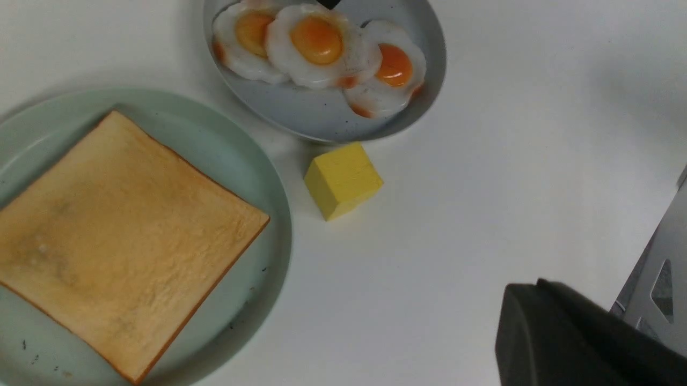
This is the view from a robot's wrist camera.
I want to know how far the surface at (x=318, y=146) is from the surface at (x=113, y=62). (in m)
0.149 metres

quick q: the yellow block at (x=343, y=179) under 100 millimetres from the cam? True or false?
false

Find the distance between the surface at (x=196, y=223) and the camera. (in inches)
About 11.3 inches from the camera.

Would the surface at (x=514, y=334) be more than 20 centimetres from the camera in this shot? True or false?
false

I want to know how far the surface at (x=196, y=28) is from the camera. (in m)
Roughly 0.356 metres.

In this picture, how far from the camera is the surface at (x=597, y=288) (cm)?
It's roughly 36.7 centimetres from the lens.

